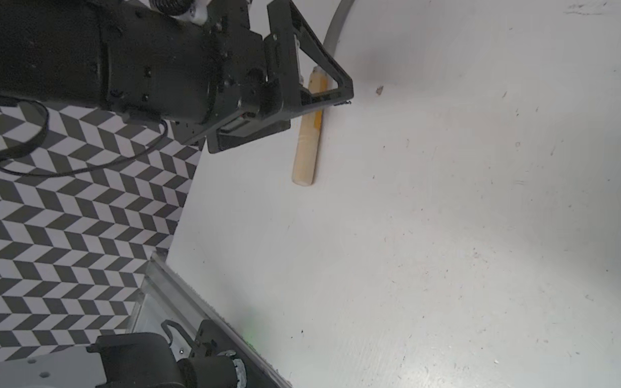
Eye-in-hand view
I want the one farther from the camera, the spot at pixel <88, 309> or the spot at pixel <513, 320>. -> the spot at pixel <88, 309>
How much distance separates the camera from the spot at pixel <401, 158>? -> 13.9 in
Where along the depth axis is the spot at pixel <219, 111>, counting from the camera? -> 9.9 in
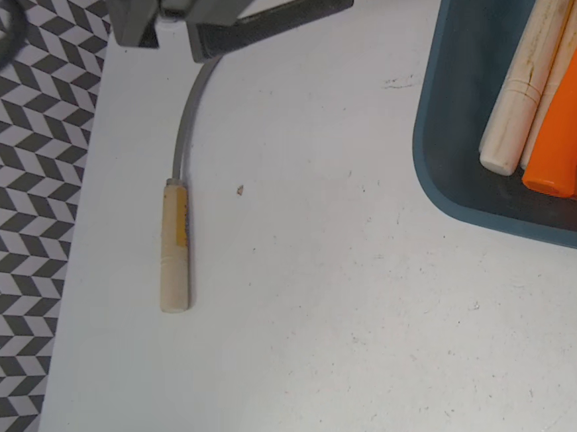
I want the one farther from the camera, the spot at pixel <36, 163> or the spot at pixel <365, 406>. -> the spot at pixel <36, 163>
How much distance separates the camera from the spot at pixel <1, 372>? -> 28.0 in
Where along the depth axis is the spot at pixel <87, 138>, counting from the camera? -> 29.0 in
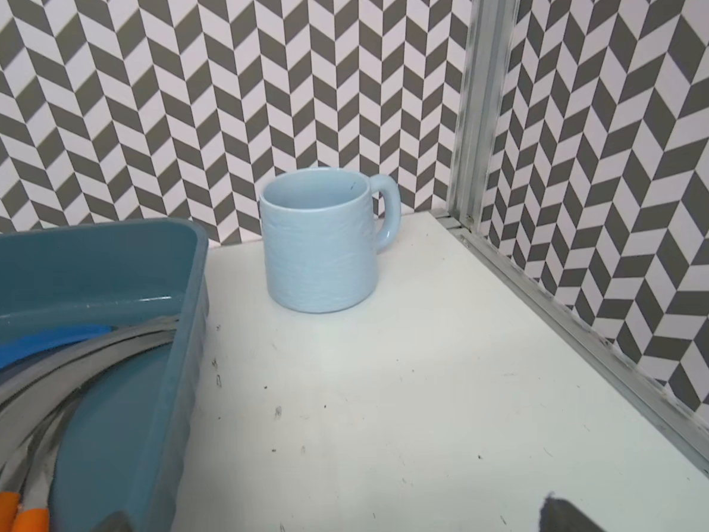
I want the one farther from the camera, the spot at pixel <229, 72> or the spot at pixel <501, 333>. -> the spot at pixel <229, 72>
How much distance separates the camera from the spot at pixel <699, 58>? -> 12.0 in
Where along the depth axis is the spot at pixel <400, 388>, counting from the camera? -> 10.6 in
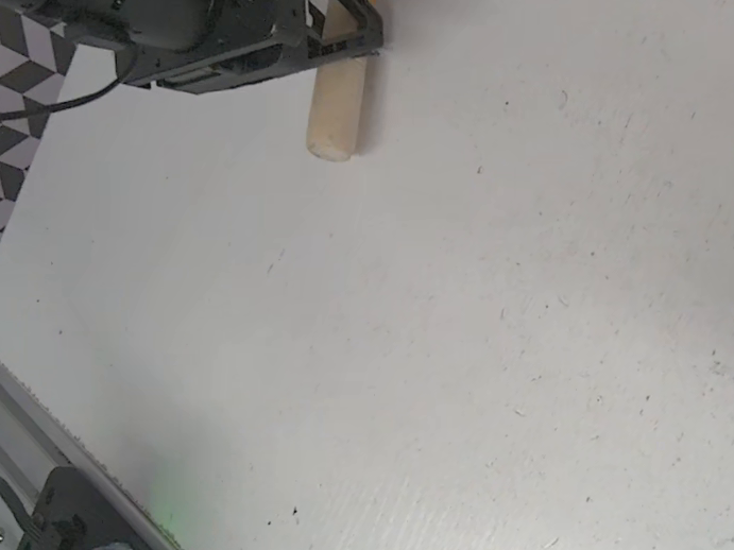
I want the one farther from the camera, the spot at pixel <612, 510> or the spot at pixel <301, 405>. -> the spot at pixel <301, 405>
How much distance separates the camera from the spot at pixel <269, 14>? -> 11.1 in
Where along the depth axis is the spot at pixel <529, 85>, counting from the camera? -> 12.8 in
